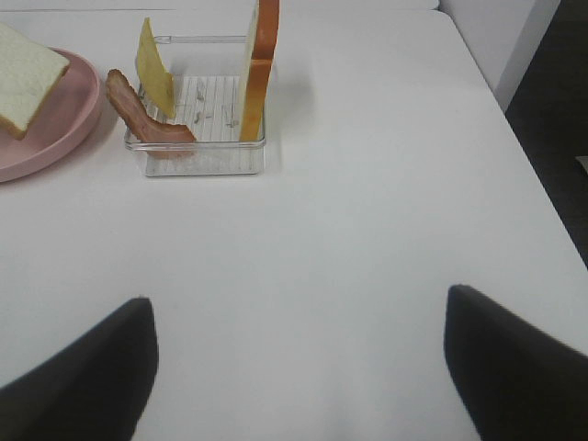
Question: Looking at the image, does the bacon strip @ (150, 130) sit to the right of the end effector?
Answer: No.

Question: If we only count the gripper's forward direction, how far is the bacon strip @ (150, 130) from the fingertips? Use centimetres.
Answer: About 34.5 centimetres.

